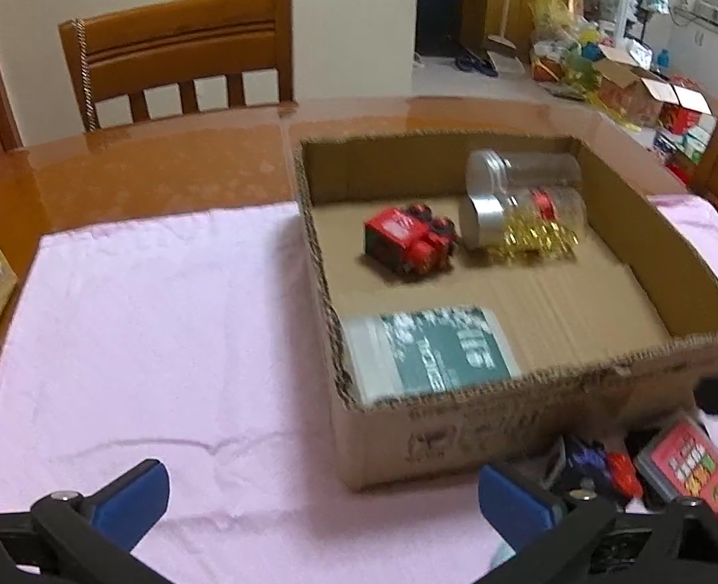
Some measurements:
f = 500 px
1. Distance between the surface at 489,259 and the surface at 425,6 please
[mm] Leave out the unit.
3921
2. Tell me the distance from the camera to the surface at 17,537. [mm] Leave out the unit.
71
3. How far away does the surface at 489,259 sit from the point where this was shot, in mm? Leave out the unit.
356
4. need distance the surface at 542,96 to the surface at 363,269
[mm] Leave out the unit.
3159
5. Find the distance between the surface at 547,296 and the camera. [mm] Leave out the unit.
328
